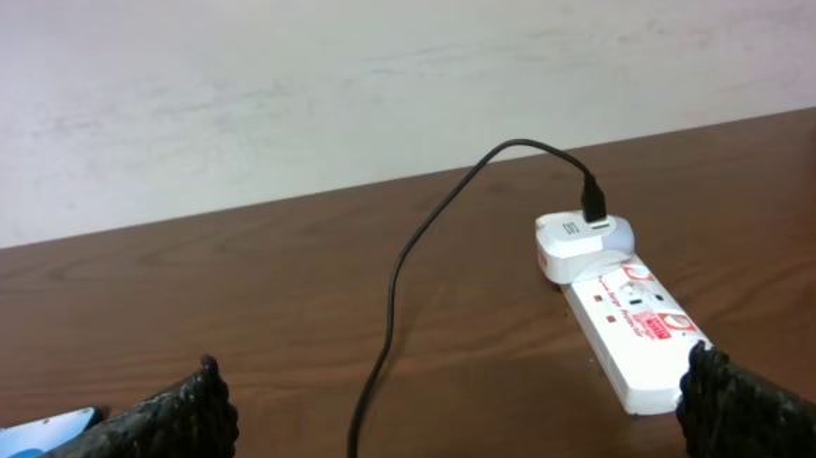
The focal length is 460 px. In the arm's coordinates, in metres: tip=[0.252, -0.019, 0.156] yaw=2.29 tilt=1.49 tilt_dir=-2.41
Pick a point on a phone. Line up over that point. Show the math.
Phone: pixel (41, 437)
Where the gripper would land: below the image
Offset right in the image ~ -0.310 m
Offset up in the image ~ 0.141 m
Image right, in the arm's axes = (cos(yaw), sin(yaw)) = (cos(2.29), sin(2.29)) = (-0.659, 0.752)
Image up, in the arm's axes = (-sin(yaw), cos(yaw)) = (-0.752, -0.659)
Move = offset right * image right + offset up * image up = -0.310 * (-0.659, 0.752) + 0.141 * (-0.752, -0.659) = (0.098, -0.326) m
Target = tip + move = (0.252, -0.019) + (0.098, -0.326) = (0.350, -0.345) m
Length of the move = sqrt(0.098**2 + (-0.326)**2) = 0.340 m
Lined up before moving (within 0.02 m)? 0.340 >= 0.02, so no
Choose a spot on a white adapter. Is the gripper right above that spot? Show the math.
White adapter: pixel (576, 242)
Where the gripper would land: below the image
Offset right in the image ~ 0.079 m
Offset up in the image ~ 0.221 m
Image right, in the arm's axes = (cos(yaw), sin(yaw)) = (cos(2.29), sin(2.29)) = (-0.659, 0.752)
Image up, in the arm's axes = (-sin(yaw), cos(yaw)) = (-0.752, -0.659)
Move = offset right * image right + offset up * image up = 0.079 * (-0.659, 0.752) + 0.221 * (-0.752, -0.659) = (-0.218, -0.086) m
Target = tip + move = (0.252, -0.019) + (-0.218, -0.086) = (0.034, -0.105) m
Length of the move = sqrt((-0.218)**2 + (-0.086)**2) = 0.234 m
Lined up (within 0.02 m)? 0.234 >= 0.02, so no
